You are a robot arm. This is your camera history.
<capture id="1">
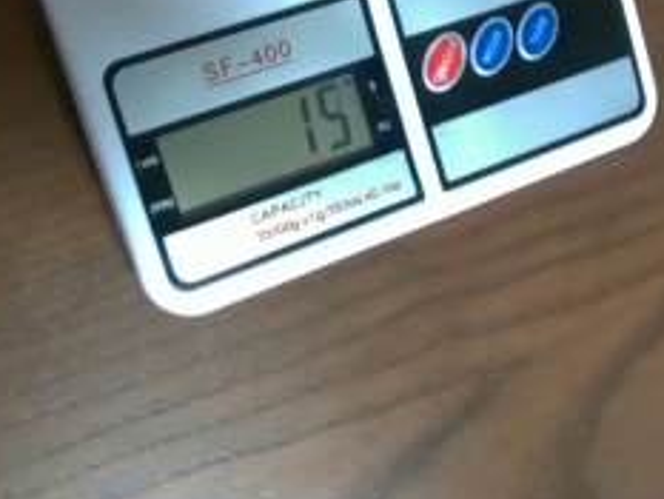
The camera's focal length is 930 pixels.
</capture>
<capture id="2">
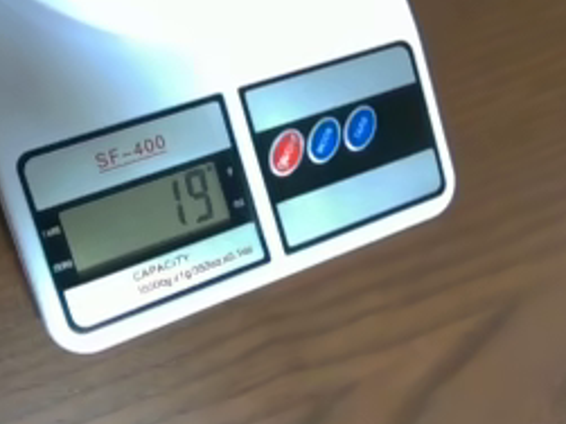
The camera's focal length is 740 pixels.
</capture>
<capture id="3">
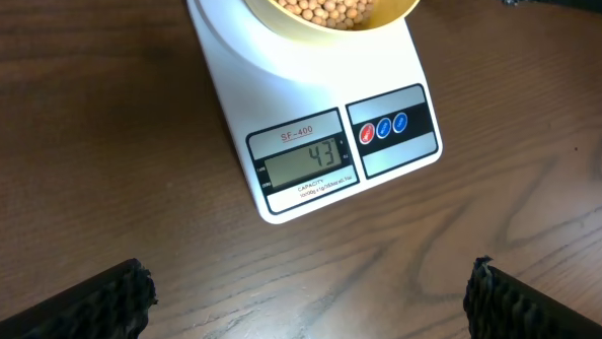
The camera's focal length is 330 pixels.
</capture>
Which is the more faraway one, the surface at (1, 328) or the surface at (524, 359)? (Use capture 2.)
The surface at (524, 359).
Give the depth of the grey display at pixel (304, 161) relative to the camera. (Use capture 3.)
22.0 cm from the camera.
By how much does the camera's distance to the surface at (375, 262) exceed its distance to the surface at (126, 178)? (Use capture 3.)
The surface at (375, 262) sits 3.8 cm further back.
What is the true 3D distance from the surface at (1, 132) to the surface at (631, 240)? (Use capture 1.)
Around 17.7 cm, point to point.
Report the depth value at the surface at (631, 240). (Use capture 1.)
Maybe 27.4 cm.
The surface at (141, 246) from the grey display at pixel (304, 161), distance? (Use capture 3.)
11.5 cm or so.
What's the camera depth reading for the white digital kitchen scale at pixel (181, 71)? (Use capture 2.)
Somewhere near 22.3 cm.
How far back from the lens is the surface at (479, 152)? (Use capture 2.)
Depth: 29.8 cm.
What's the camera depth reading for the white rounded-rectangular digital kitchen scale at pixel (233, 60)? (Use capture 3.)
The camera is 21.0 cm from the white rounded-rectangular digital kitchen scale at pixel (233, 60).
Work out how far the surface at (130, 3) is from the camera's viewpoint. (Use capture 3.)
Close to 22.0 cm.
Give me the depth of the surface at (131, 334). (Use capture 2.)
Roughly 21.5 cm from the viewpoint.
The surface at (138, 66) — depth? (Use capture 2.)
Approximately 21.7 cm.
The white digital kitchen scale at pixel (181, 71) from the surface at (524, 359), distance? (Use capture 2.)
Roughly 17.3 cm in a straight line.
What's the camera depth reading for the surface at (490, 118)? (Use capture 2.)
About 30.2 cm from the camera.
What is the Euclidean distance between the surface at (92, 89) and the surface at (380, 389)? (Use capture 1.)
Around 10.8 cm, point to point.
